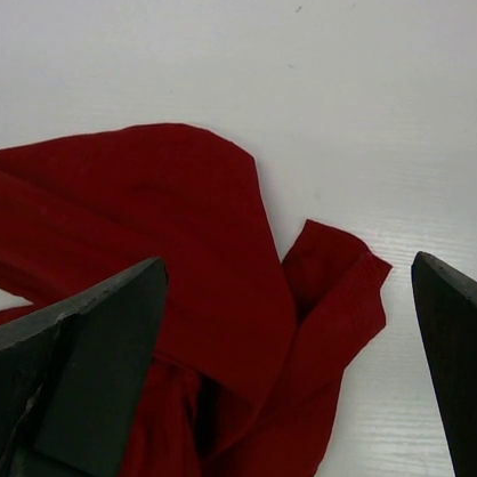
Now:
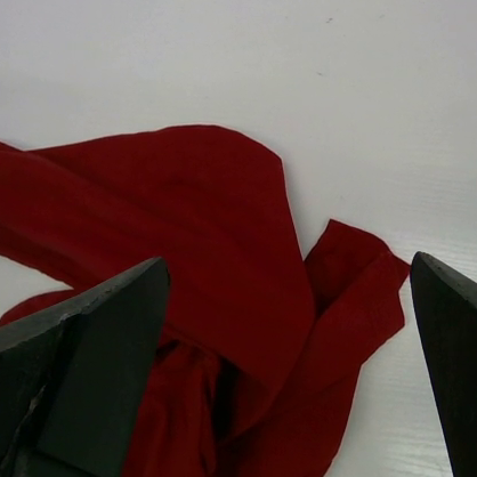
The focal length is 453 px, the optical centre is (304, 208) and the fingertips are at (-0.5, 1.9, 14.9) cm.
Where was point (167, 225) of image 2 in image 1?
[134, 234]
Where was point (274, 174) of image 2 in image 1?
[247, 174]
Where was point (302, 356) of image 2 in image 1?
[286, 365]
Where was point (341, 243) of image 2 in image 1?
[320, 244]
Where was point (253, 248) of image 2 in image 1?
[229, 254]
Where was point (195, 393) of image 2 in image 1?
[175, 412]
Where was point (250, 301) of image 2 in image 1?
[229, 312]
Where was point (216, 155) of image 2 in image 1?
[184, 156]
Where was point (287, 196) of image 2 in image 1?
[261, 198]
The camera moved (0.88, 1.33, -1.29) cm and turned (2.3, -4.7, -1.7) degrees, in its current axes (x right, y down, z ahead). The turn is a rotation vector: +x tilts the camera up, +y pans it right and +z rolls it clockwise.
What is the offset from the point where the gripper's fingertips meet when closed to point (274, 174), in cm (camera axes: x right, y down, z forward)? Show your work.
Match in image 1: (247, 174)
Lens distortion: small
With the camera's turn undone = (247, 174) rotated by (-2.3, 4.7, 1.7) degrees = (285, 191)
Disparity in y = 191 - 174 = 17 px
Pixels from centre = 191 - 208 = -17 px
Depth = (focal length · move down - pixels from centre · move ahead) / disparity = (453 · 1.33 - (-17) · (-1.29)) / 17 = (602.49 - 21.93) / 17 = 580.56 / 17 = 34.2 cm
Right of the camera = (x - centre x) · depth / focal length = (274 - 304) · 34.2 / 453 = -2.3 cm
Down from the camera = (y - centre y) · depth / focal length = (174 - 208) · 34.2 / 453 = -2.6 cm
Offset = (right, down, depth) - fingertips = (-2.3, -2.6, 34.2) - (-0.5, 1.9, 14.9) = (-1.8, -4.5, 19.3) cm
Between the fingers? no
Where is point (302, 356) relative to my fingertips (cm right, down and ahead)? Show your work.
Match in image 1: (286, 365)
Lens distortion: small
With the camera's turn undone = (286, 365) rotated by (-2.3, 4.7, 1.7) degrees = (318, 386)
Disparity in y = 386 - 356 = 30 px
Pixels from centre = 386 - 208 = 178 px
Depth = (focal length · move down - pixels from centre · move ahead) / disparity = (453 · 1.33 - 178 · (-1.29)) / 30 = (602.49 - (-229.62)) / 30 = 832.11 / 30 = 27.7 cm
Right of the camera = (x - centre x) · depth / focal length = (302 - 304) · 27.7 / 453 = -0.1 cm
Down from the camera = (y - centre y) · depth / focal length = (356 - 208) · 27.7 / 453 = 9.0 cm
Offset = (right, down, depth) - fingertips = (-0.1, 9.0, 27.7) - (-0.5, 1.9, 14.9) = (0.4, 7.1, 12.8) cm
Between the fingers? no
